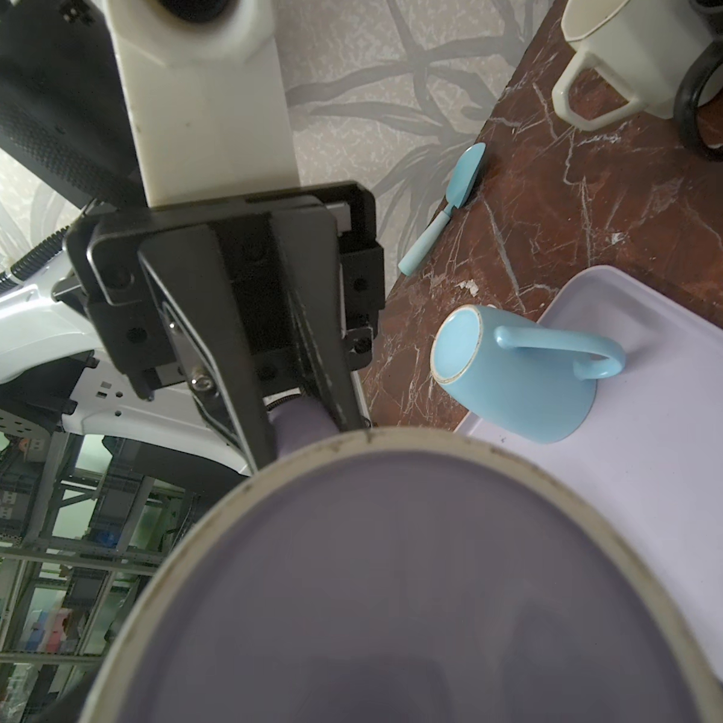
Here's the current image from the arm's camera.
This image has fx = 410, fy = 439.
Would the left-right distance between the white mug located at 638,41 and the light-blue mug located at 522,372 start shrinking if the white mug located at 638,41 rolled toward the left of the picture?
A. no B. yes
B
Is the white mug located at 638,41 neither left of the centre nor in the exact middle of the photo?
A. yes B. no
A
